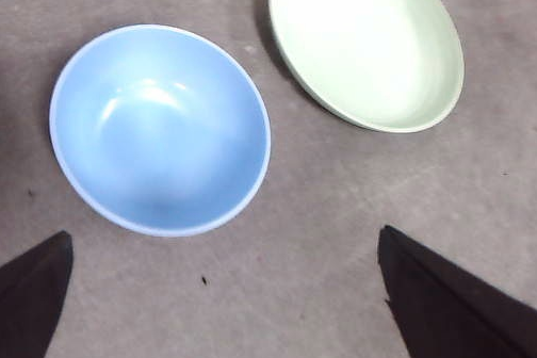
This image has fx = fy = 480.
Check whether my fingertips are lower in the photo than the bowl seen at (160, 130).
Yep.
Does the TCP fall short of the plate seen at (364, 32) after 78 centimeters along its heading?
nope
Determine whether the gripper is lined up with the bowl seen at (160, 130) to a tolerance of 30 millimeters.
nope
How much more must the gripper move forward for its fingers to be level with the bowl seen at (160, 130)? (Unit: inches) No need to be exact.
8 inches ahead.
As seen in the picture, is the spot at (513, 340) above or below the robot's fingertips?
In the picture, the spot at (513, 340) is below the robot's fingertips.
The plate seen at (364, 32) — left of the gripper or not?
nope
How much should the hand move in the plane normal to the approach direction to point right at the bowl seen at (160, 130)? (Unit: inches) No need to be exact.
Move 2 inches to the left and 2 inches down.
